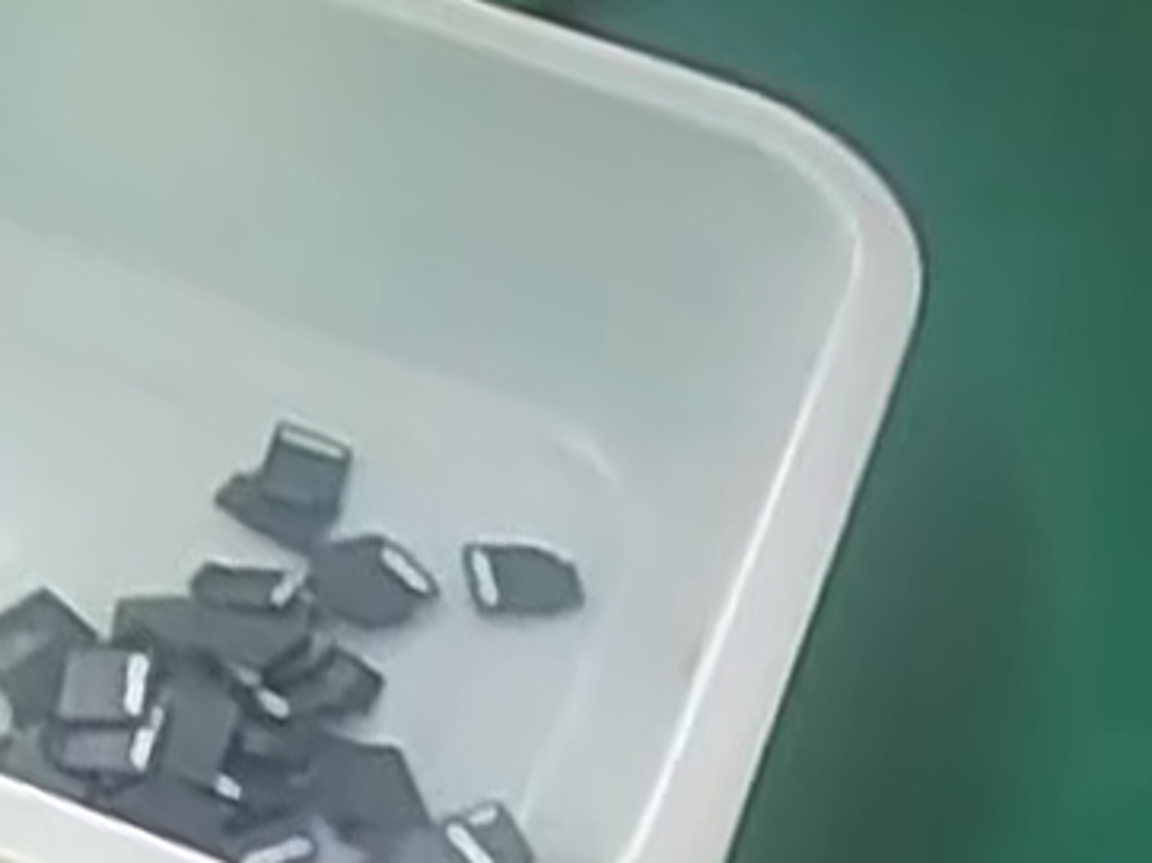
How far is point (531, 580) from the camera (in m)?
0.419
